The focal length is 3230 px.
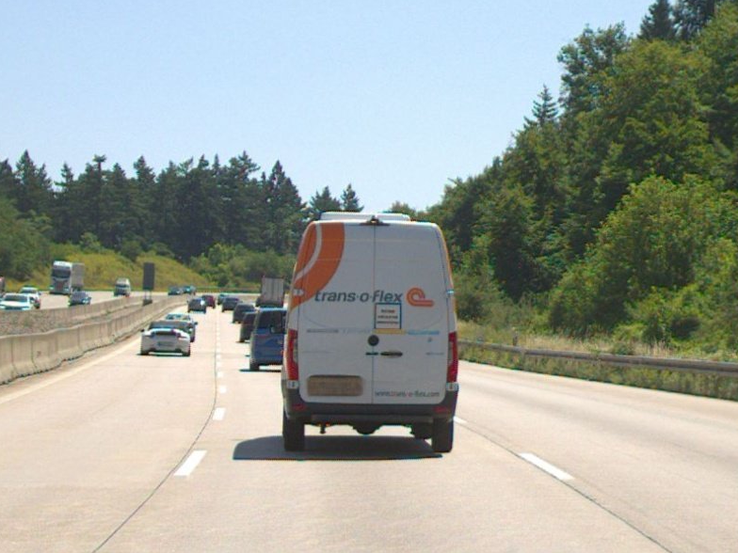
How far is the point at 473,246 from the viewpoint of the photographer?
114ft

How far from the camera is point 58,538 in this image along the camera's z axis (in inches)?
870

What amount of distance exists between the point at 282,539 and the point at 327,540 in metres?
0.32

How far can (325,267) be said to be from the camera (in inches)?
1359

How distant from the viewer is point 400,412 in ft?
113

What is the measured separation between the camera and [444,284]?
34.6m

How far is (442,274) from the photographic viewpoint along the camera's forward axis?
114 feet

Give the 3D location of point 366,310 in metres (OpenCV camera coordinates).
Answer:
(-0.02, 0.36, 34.50)

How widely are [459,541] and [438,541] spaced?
0.51ft

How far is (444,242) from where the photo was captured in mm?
34666

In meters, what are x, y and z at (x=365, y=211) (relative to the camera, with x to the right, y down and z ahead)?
(-0.04, -0.77, 38.38)

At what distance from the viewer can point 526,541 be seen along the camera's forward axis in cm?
2219

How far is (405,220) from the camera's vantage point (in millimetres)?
34632

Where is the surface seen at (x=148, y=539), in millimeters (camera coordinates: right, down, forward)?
(-1512, 1785, 22064)
